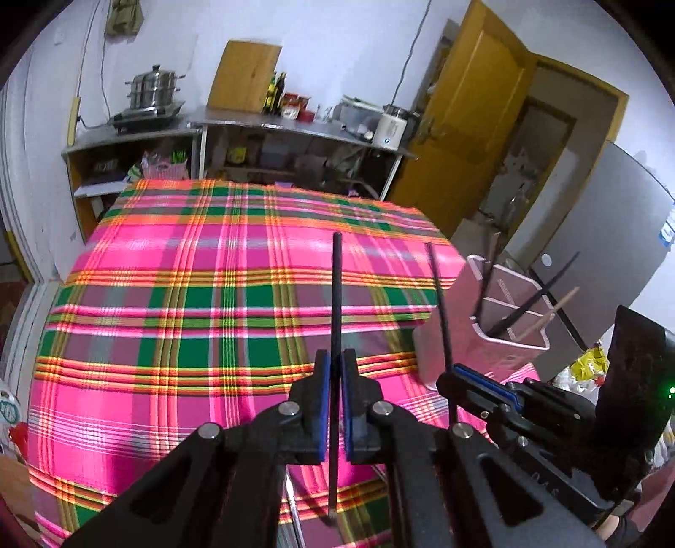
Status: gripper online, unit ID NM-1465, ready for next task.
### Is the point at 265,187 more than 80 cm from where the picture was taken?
no

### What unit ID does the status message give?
The unit ID given is NM-1465.

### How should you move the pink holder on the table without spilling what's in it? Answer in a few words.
Keep it upright and move slowly.

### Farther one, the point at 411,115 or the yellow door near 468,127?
the yellow door near 468,127

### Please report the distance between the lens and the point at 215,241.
35.5 cm

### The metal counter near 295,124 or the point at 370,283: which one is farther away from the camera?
the metal counter near 295,124

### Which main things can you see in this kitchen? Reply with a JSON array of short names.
["plaid tablecloth", "pink holder", "dark sticks", "metal pot", "wooden board", "bottles", "counter", "door", "grey refrigerator"]

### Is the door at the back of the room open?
Yes, the door at the back is standing open.

